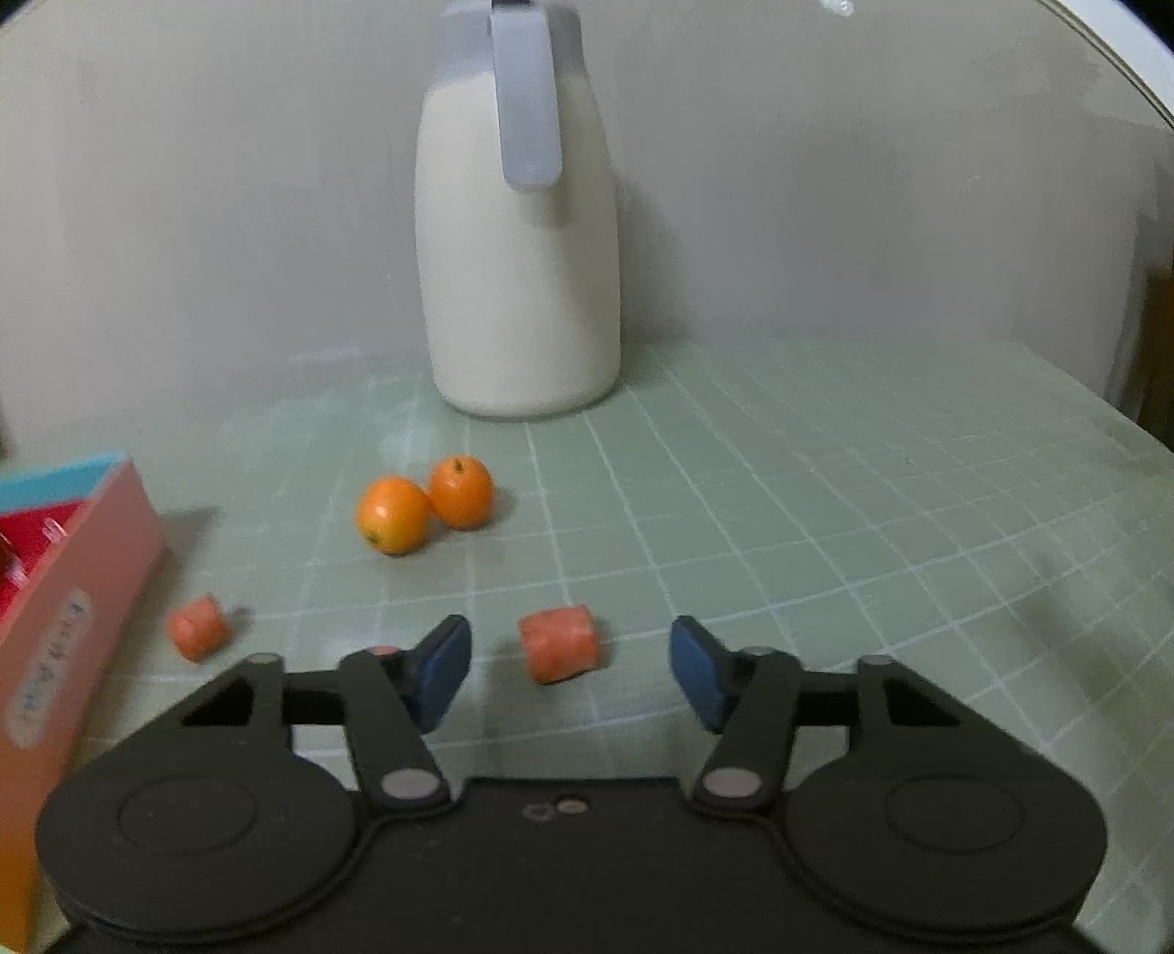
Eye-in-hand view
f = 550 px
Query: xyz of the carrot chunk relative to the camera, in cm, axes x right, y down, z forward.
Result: (-0.4, 4.5, 16.2)
